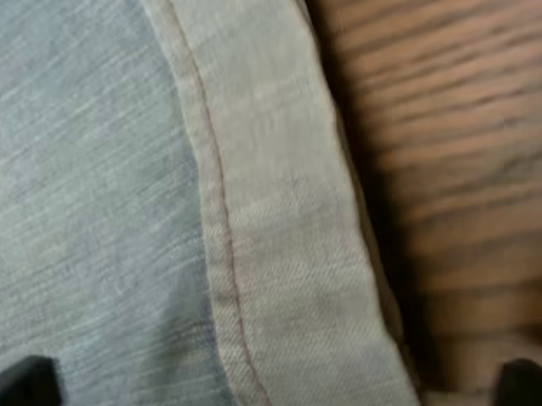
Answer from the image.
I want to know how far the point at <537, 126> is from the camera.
100 mm.
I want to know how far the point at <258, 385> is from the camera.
116 mm.
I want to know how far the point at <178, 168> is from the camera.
138 mm.
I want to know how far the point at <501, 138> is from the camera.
104 mm.
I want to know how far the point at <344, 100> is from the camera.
120 mm.
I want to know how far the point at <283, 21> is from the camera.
118 mm.
